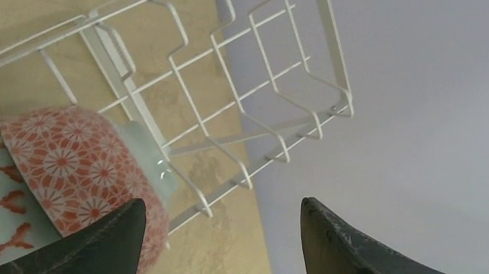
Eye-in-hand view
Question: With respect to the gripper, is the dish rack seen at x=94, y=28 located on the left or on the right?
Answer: Left!

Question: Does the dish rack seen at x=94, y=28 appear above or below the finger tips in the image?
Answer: In the image, the dish rack seen at x=94, y=28 is above the finger tips.

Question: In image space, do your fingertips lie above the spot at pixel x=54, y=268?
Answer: Yes.

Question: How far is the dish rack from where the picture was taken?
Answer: I'd estimate 0.341 m.

